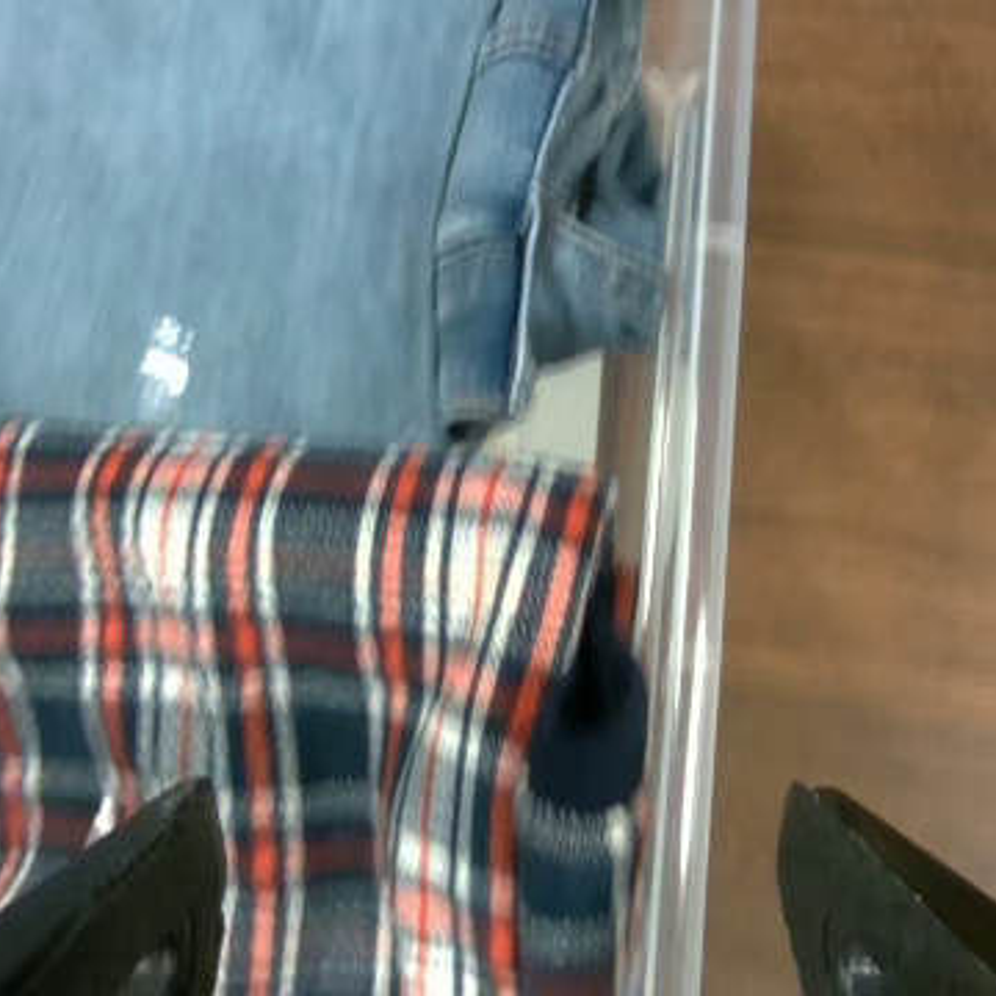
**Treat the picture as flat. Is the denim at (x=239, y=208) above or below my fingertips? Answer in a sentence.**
The denim at (x=239, y=208) appears above the fingertips in the picture.

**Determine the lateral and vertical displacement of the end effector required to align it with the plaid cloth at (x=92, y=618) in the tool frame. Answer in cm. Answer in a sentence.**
The in-plane displacement from the gripper axis to the plaid cloth at (x=92, y=618) amounts to 10 centimeters to the left and 4 centimeters down.

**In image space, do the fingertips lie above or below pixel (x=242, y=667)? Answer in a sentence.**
In the photo, the fingertips are below pixel (x=242, y=667).

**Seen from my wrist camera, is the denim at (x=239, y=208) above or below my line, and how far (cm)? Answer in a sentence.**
In the tool frame, the up-or-down offset from the tool line to the denim at (x=239, y=208) is 4 centimeters up.

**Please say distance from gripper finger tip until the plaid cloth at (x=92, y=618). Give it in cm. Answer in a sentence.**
The straight-line distance between the gripper tips and the plaid cloth at (x=92, y=618) is 15 centimeters.

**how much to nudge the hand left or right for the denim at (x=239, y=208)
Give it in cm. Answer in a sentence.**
Laterally, the denim at (x=239, y=208) lies away from the gripper tips by 8 centimeters to the left.

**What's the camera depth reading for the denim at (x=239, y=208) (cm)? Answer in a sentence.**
The image puts the denim at (x=239, y=208) at a depth of 24 centimeters.

